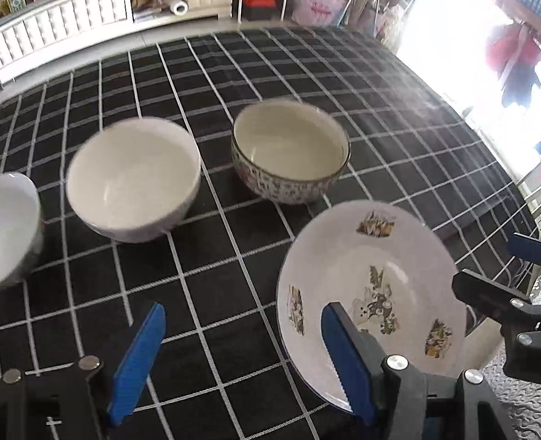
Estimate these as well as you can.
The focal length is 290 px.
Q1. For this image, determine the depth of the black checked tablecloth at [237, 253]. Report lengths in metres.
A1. 0.237 m

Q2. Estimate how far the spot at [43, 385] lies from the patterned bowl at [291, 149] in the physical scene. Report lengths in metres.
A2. 0.270 m

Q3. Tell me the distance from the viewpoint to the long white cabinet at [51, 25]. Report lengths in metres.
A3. 0.847 m

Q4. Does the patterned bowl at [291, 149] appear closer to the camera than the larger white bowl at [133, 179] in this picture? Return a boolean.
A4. false

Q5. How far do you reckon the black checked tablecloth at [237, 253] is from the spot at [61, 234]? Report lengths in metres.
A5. 0.171 m

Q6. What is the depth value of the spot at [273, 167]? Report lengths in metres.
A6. 0.270 m

